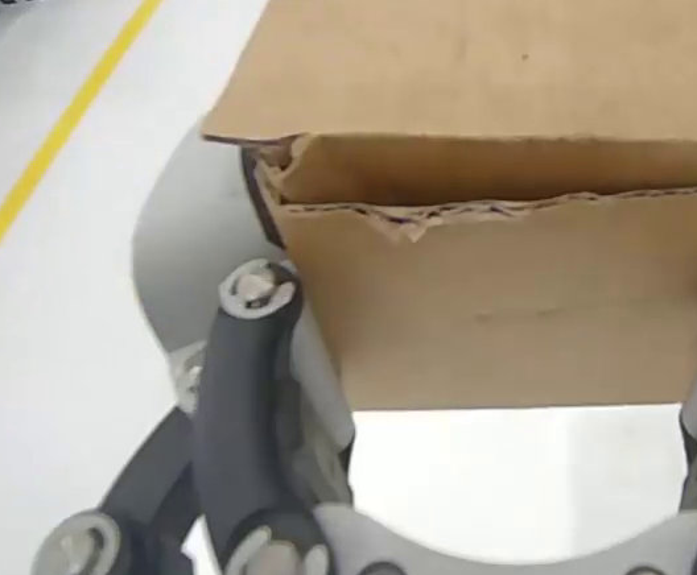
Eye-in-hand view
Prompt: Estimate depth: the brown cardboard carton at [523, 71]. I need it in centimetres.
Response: about 8.2 cm

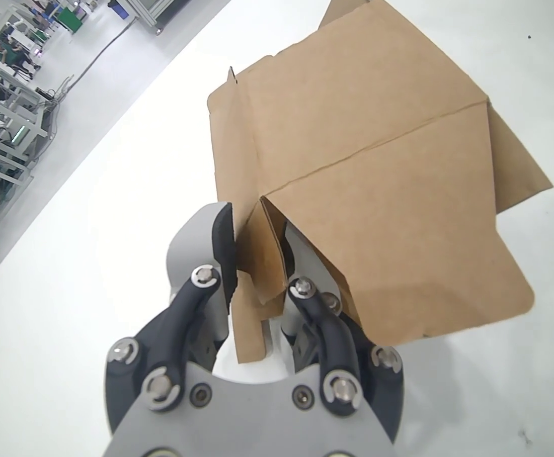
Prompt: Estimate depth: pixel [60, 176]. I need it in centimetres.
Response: about 207.4 cm

